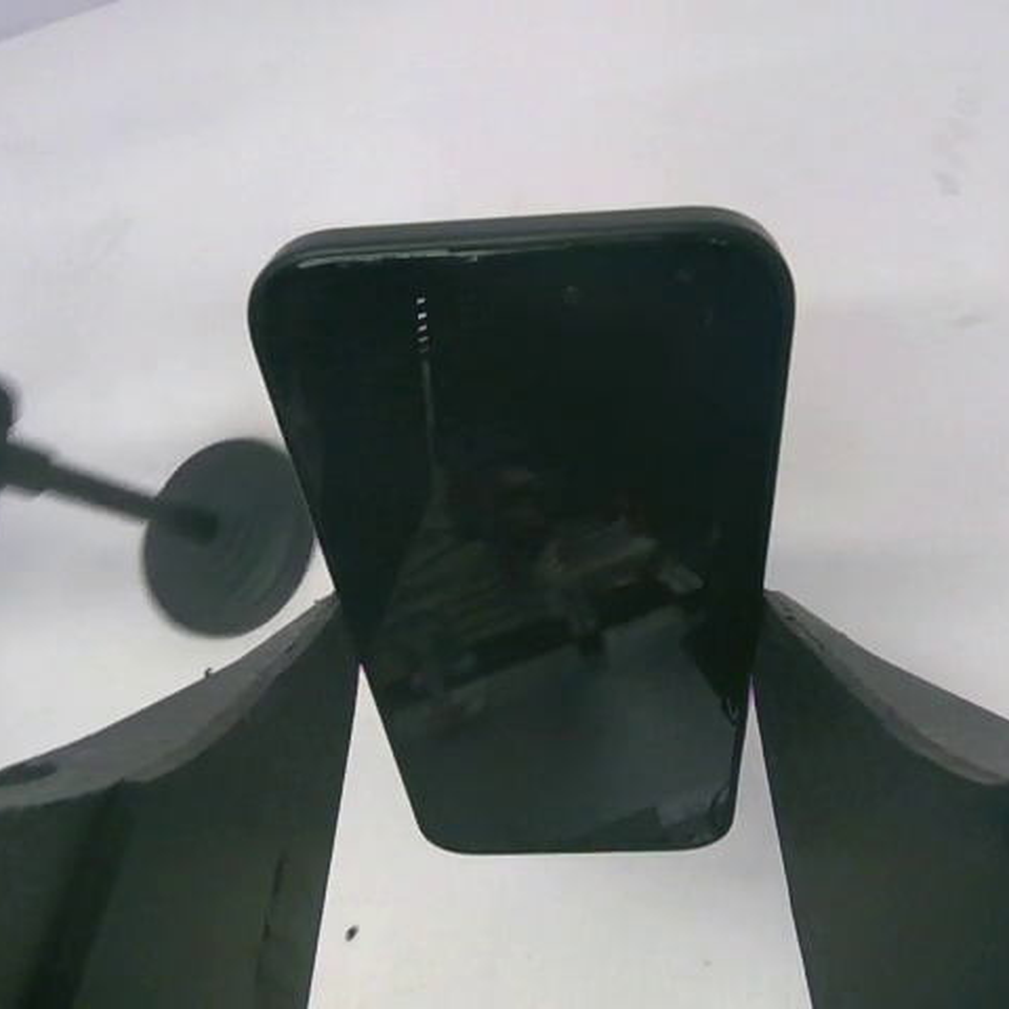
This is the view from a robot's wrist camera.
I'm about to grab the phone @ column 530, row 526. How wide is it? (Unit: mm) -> 71 millimeters
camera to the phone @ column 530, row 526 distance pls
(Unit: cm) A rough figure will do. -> 13 centimeters
